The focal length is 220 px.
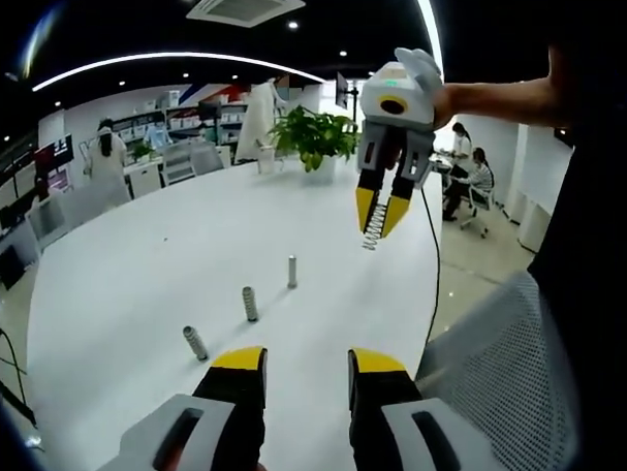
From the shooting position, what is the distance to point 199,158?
2351 millimetres

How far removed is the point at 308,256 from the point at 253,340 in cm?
21.3

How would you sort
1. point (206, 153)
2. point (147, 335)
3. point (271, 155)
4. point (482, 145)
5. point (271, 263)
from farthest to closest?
point (482, 145), point (206, 153), point (271, 155), point (271, 263), point (147, 335)

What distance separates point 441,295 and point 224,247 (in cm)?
168.2

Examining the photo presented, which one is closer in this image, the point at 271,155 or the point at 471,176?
the point at 271,155

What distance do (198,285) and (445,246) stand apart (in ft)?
8.346

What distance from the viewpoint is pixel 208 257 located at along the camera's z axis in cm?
41.0

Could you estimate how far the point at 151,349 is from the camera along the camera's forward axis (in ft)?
0.679

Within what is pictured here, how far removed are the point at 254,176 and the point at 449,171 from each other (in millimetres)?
2929

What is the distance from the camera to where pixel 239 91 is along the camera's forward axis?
4.974 metres

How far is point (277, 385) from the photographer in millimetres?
198

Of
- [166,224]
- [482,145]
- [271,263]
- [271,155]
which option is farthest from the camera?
[482,145]

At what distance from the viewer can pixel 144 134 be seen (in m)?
3.571

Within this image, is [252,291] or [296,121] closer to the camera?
[252,291]

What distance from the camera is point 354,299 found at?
33.0 cm

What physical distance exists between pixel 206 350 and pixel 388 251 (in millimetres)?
397

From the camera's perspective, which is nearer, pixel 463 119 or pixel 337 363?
pixel 337 363

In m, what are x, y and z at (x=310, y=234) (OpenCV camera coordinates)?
(-0.007, -0.001, 0.510)

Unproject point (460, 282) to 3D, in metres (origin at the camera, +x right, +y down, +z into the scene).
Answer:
(1.337, 0.402, 1.633)

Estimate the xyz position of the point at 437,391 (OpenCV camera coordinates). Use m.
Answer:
(0.148, 0.181, 0.177)

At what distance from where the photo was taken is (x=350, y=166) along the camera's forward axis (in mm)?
1354

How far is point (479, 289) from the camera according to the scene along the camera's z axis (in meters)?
1.528

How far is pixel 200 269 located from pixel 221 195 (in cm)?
46.3
